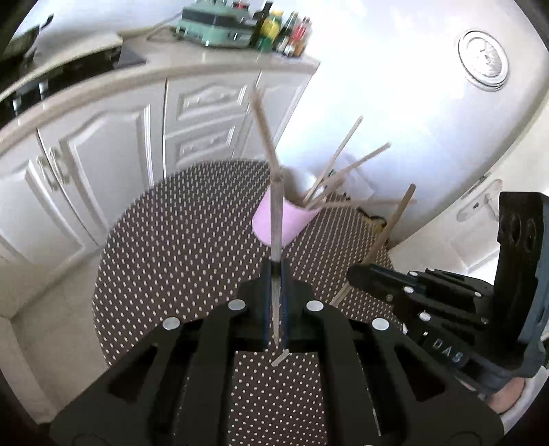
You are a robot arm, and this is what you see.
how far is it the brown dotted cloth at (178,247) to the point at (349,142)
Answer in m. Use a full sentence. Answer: In the real scene, the brown dotted cloth at (178,247) and the point at (349,142) are separated by 1.021 metres, point to point.
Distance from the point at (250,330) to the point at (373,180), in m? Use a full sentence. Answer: The point at (373,180) and the point at (250,330) are 1.140 metres apart.
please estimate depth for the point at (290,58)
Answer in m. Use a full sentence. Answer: In camera coordinates, the point at (290,58) has a depth of 0.857 metres.
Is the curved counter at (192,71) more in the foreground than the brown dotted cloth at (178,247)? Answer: no
